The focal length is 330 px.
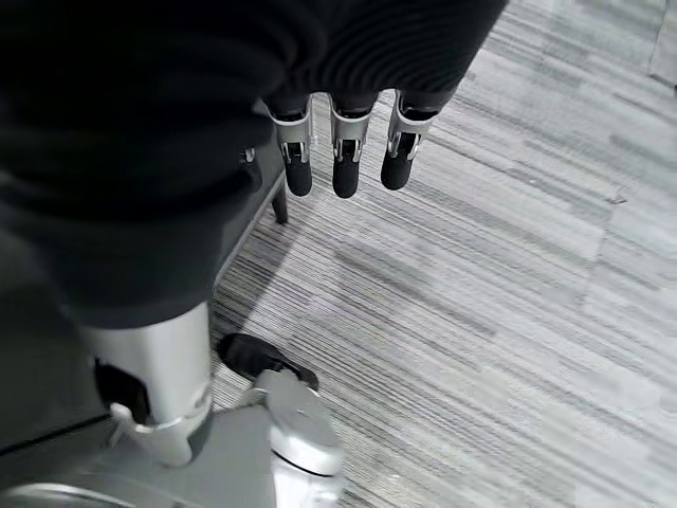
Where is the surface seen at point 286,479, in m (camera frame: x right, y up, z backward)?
(-0.025, -0.146, -0.233)

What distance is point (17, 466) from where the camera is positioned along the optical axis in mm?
213

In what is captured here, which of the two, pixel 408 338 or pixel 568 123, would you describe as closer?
pixel 408 338

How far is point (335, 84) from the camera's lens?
0.278 ft

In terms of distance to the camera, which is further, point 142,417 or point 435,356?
point 435,356

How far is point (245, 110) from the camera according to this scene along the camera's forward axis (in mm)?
65

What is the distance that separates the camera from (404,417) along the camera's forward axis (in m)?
0.561

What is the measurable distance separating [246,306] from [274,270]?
8.2 centimetres

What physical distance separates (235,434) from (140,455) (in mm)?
60

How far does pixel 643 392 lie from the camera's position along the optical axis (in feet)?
1.901

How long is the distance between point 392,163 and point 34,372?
9.67 inches

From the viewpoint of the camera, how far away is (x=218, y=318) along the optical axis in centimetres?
59.6

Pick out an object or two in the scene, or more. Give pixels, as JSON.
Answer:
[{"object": "striped floor", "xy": [508, 275]}]

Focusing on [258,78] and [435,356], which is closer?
[258,78]

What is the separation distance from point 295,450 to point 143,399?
0.186 meters

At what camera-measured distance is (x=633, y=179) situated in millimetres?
680

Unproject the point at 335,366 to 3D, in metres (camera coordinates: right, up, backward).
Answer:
(0.025, -0.168, -0.579)

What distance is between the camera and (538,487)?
0.541 m
